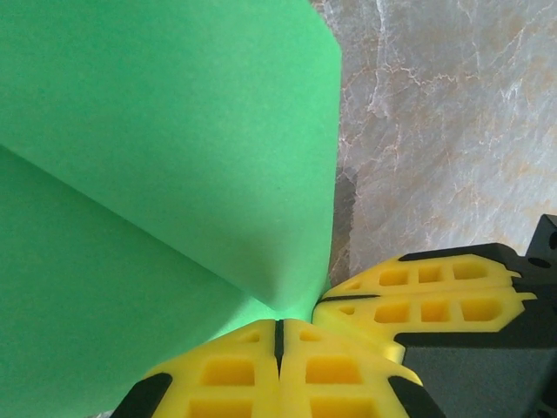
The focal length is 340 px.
how far away is the spot at (452,348) from the camera in this shot From the lens, the spot at (452,348) is about 3.4 inches away.
If you measured from the camera, would the spot at (547,200) or the paper at pixel (157,157) be closer? For the spot at (547,200) versus the paper at pixel (157,157), closer to the camera is the paper at pixel (157,157).
whats closer to the camera the spot at (272,322) or the spot at (524,271) From the camera's viewpoint, the closer of the spot at (272,322) and the spot at (524,271) is the spot at (272,322).
If I'm looking through this camera, how far away is the spot at (349,355)? Seen from the camera, the spot at (349,355) lies at a depth of 2.8 inches.
Find which of the spot at (225,311) and the spot at (410,269) lies farther from the camera. Depth comparison of the spot at (225,311) and the spot at (410,269): the farther is the spot at (410,269).
